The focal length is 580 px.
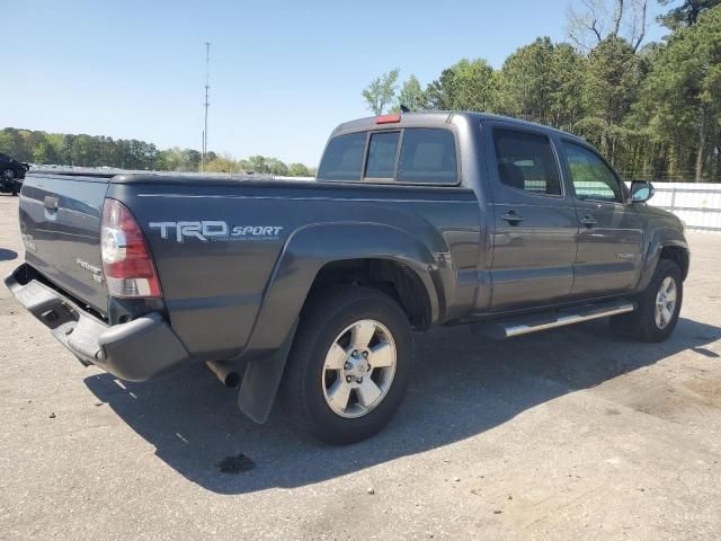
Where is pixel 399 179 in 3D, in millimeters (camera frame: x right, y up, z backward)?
(301, 703, -4477)

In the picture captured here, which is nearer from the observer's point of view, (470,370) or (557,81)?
(470,370)

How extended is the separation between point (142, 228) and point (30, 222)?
1647mm

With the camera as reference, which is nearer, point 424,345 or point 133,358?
point 133,358

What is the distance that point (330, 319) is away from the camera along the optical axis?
311 cm

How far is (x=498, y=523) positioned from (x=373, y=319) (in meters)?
1.23

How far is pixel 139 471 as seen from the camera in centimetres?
293

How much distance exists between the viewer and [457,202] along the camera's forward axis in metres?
3.73

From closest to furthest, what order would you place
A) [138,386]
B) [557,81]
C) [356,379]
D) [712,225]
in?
[356,379] < [138,386] < [712,225] < [557,81]

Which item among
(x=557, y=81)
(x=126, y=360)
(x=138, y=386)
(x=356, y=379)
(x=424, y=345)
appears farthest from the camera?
(x=557, y=81)

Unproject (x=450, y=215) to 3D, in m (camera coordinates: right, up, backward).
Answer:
(0.57, 0.34, -3.65)

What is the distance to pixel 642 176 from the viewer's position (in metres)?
43.2

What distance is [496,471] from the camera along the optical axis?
10.1 ft

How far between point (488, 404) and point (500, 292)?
0.78 meters

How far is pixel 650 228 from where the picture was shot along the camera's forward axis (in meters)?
5.57

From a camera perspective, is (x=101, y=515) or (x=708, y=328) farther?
(x=708, y=328)

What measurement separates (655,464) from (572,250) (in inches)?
72.8

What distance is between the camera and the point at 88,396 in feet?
12.7

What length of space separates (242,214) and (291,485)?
135 centimetres

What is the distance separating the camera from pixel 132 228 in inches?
97.7

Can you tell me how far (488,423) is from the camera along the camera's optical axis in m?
3.71

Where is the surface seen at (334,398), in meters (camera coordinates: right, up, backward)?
(-0.15, -0.71, -3.21)

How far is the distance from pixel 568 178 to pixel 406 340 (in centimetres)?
223
